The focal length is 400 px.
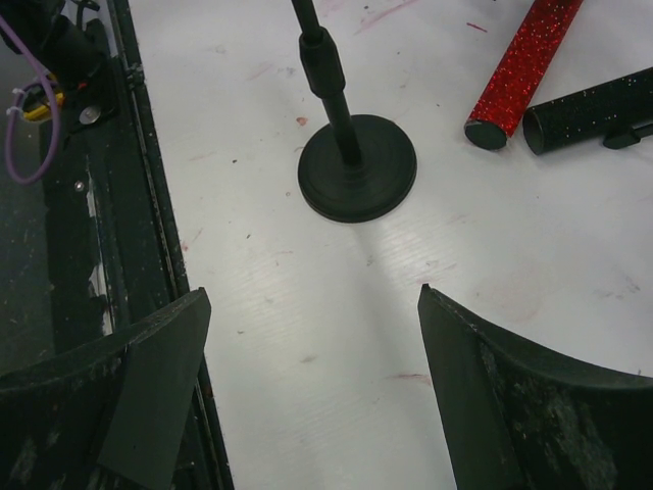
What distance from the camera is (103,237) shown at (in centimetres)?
41.7

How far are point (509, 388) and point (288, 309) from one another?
273 millimetres

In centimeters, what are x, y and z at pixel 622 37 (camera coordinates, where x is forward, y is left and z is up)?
(36.3, -26.9, 19.2)

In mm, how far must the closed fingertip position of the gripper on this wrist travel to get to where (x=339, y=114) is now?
193

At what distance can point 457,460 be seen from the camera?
0.356 feet

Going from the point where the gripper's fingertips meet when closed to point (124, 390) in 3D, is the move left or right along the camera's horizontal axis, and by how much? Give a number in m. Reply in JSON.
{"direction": "left", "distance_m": 0.039}

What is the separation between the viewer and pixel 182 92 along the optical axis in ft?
1.559

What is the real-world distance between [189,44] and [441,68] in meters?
0.321

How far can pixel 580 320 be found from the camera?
0.931 ft

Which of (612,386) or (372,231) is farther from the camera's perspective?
(372,231)

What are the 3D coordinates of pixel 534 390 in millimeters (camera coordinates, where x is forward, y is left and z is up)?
(67, -35, -24)

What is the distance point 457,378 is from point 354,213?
0.823ft

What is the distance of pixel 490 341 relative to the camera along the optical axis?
93 mm

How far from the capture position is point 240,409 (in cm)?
31.7

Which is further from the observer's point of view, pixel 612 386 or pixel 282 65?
pixel 282 65

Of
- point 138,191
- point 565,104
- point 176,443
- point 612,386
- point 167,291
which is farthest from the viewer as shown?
point 138,191

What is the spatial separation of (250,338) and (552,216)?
26.5cm

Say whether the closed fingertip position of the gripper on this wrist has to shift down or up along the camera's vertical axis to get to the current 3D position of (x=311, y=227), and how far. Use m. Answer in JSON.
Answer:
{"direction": "up", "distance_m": 0.038}

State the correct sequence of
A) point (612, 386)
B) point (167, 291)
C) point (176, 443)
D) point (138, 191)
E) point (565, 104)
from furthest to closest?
point (138, 191)
point (167, 291)
point (565, 104)
point (176, 443)
point (612, 386)

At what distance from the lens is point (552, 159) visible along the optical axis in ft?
1.097

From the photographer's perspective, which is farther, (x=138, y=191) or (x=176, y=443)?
(x=138, y=191)

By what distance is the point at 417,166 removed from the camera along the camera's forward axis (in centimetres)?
36.2

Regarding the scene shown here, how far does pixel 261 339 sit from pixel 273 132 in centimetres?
21.3

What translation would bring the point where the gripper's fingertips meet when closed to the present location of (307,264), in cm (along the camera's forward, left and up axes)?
(20.2, 1.3, 0.4)

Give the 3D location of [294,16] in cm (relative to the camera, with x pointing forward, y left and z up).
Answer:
(48.0, 4.2, 27.8)

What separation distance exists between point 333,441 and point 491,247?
0.192 meters

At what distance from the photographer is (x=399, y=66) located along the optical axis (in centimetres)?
41.1
